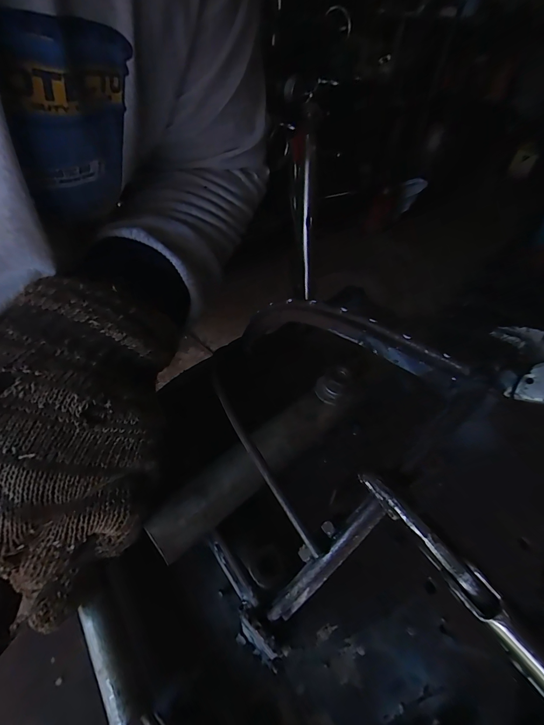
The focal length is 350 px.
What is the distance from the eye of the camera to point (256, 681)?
18.3 cm

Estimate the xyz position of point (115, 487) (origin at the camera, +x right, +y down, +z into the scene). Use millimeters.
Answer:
(-79, 63, 177)

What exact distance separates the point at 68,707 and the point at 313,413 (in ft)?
0.65

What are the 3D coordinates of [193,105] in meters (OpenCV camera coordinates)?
(-0.049, -0.162, 0.221)

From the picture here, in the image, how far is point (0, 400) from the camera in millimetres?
158

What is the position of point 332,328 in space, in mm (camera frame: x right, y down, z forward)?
(39, -22, 223)

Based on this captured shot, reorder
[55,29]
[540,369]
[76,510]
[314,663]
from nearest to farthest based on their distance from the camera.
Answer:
[55,29] → [76,510] → [314,663] → [540,369]

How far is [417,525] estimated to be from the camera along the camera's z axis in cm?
12.6

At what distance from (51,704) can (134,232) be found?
250mm

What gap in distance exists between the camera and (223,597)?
8.04 inches

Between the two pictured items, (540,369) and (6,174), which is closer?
(6,174)

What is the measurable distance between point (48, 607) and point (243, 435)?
120mm

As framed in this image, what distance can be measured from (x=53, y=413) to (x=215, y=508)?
0.321 feet

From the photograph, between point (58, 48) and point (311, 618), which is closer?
point (58, 48)

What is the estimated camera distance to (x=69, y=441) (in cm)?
16.3

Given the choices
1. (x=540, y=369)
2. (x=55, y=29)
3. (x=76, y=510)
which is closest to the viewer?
(x=55, y=29)

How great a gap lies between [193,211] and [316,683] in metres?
0.30

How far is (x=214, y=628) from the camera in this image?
193 millimetres

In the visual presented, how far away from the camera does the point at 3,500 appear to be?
0.15 meters

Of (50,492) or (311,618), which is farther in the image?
(311,618)

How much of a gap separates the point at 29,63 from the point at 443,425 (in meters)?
0.35

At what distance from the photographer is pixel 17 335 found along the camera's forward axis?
0.17 m

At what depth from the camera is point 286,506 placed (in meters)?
0.16
